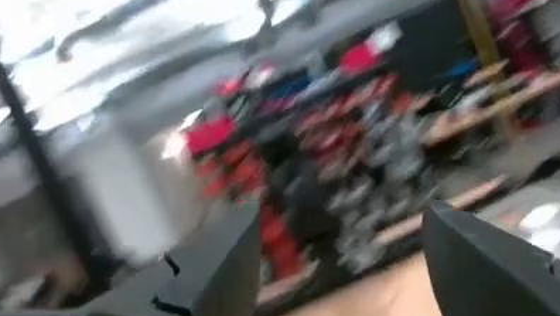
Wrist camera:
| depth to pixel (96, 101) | 3978 mm |
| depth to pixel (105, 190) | 4028 mm |
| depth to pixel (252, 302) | 95 mm |
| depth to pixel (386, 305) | 640 mm |
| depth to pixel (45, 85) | 3923 mm |
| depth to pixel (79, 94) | 3959 mm |
